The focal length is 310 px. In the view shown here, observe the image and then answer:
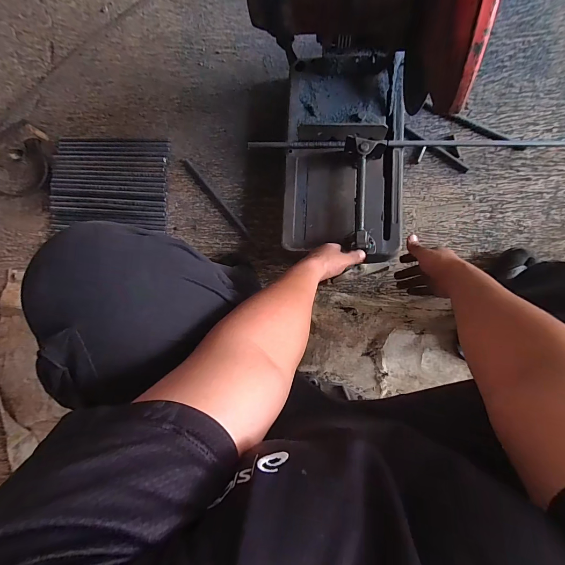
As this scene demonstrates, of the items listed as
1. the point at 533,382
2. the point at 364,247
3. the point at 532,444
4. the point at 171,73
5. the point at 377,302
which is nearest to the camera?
the point at 532,444

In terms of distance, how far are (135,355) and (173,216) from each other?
1.759ft

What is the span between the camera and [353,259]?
21.22 inches

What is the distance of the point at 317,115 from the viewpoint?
2.185 feet

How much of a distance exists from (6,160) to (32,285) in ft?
2.44

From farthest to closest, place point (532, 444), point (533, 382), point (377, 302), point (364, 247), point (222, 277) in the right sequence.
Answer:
1. point (377, 302)
2. point (364, 247)
3. point (222, 277)
4. point (533, 382)
5. point (532, 444)

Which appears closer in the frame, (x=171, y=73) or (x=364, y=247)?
(x=364, y=247)

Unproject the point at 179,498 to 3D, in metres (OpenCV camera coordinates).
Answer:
(-0.051, 0.108, 0.152)

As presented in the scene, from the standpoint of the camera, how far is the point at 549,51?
69.1 cm

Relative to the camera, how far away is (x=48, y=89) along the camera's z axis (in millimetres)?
800

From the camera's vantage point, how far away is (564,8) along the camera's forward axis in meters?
0.70

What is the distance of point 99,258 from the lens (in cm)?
28.4

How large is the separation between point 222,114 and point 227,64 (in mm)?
134

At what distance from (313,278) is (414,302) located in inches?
12.88

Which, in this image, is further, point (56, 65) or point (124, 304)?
point (56, 65)

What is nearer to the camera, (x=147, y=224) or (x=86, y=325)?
(x=86, y=325)

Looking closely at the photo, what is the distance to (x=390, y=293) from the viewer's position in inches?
27.04

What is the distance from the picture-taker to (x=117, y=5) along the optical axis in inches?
31.50

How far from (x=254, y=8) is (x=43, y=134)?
26.52 inches

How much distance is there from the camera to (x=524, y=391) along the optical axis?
252mm

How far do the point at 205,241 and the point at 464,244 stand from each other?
1.962ft

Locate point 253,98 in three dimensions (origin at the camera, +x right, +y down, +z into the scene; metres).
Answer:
(-0.071, -0.454, 0.753)

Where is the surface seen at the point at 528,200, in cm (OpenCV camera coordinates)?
(54.8, -18.3, 67.9)
